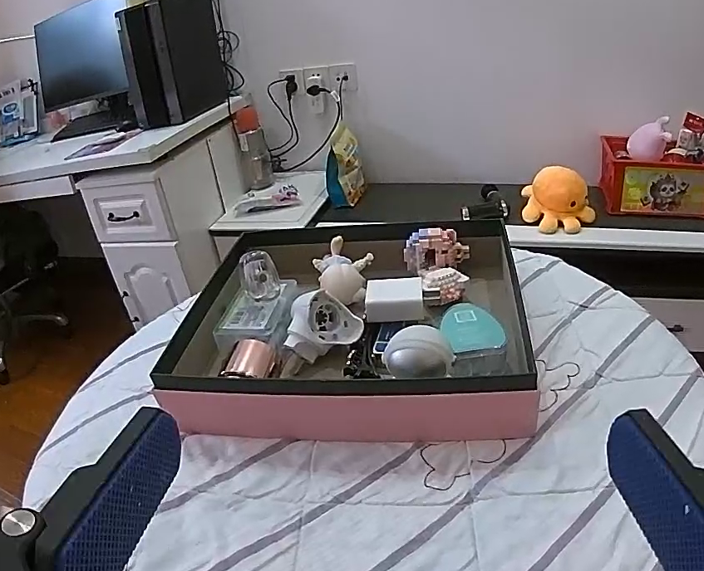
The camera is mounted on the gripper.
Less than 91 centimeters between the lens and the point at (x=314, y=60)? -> no
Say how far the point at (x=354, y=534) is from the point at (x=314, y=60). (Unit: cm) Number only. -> 145
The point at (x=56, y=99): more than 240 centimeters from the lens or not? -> no
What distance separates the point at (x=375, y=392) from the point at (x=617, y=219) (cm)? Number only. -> 114
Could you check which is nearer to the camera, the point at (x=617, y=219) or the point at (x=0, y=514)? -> point at (x=0, y=514)
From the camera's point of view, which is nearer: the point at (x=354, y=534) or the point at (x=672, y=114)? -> point at (x=354, y=534)
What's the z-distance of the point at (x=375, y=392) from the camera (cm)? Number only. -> 33
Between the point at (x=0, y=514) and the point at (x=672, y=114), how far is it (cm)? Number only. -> 180
